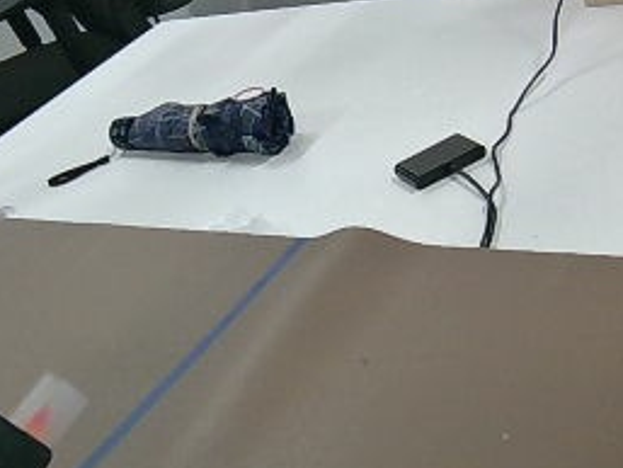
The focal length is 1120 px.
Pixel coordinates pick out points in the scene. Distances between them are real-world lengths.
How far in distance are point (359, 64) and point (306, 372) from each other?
29.11 inches

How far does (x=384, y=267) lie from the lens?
28.06 inches

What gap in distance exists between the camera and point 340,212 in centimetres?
102.8

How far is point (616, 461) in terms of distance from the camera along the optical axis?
514 mm

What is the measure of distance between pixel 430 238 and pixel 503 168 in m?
0.113

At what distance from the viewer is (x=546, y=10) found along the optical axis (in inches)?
50.57

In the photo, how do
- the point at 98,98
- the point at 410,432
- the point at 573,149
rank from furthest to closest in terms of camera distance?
the point at 98,98
the point at 573,149
the point at 410,432

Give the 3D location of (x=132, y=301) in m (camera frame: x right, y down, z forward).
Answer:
(-0.127, 0.048, 0.784)

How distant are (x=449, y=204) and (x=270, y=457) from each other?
0.438m

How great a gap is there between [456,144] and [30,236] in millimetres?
399

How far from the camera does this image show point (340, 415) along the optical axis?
603mm

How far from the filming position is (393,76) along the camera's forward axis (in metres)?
1.262

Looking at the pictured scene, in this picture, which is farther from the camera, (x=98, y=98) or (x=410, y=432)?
(x=98, y=98)

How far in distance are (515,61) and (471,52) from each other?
71 mm

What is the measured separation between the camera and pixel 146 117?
4.226ft

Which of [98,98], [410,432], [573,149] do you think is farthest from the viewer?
[98,98]

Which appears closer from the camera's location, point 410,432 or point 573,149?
point 410,432

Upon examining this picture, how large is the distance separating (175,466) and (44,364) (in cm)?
17.7

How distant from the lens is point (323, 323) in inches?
26.86

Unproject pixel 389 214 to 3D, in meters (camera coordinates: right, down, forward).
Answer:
(0.068, -0.017, 1.001)

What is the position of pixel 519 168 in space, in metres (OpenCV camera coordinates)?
(0.182, -0.057, 0.996)

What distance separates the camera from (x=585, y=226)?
885 mm
